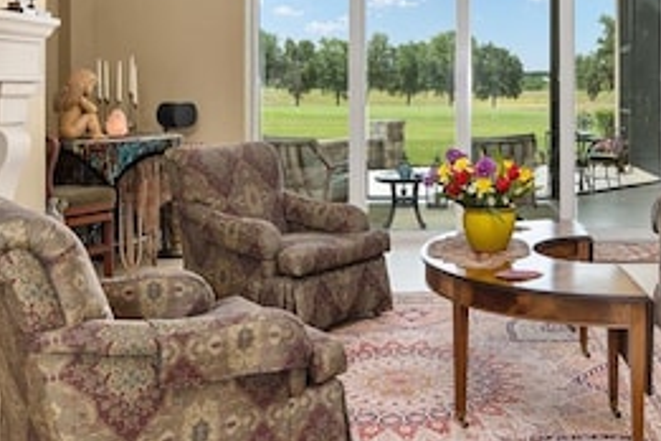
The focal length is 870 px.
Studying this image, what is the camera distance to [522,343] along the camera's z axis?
4144 millimetres

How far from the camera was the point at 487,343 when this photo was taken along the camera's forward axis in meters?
4.18

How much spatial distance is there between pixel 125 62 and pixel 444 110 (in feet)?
7.83

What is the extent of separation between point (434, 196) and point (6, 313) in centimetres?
473

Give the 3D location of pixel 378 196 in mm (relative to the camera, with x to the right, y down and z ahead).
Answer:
(388, -194, 6844)

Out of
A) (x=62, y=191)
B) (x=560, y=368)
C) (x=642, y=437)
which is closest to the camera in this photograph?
(x=642, y=437)

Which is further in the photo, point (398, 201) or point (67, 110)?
point (398, 201)

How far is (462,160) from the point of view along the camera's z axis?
356cm

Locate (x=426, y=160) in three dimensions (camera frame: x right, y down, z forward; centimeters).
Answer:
(76, -47, 678)

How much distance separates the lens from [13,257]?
91.7 inches

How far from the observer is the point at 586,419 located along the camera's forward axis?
3.25 metres

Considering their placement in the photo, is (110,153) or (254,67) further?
(254,67)

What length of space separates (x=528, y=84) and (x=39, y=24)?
362 cm

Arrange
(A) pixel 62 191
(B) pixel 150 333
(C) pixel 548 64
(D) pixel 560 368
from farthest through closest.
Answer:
(C) pixel 548 64, (A) pixel 62 191, (D) pixel 560 368, (B) pixel 150 333

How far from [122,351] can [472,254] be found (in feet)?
5.60

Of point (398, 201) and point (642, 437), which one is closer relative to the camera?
point (642, 437)

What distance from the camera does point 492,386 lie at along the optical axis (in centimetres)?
363

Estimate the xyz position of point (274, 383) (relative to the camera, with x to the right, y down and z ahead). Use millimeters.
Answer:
(-144, 455, 2638)

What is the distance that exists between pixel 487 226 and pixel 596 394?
787mm

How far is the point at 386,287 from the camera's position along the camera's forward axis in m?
4.78

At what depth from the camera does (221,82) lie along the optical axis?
6555mm

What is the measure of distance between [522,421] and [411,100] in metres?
3.78

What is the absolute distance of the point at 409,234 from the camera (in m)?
6.83
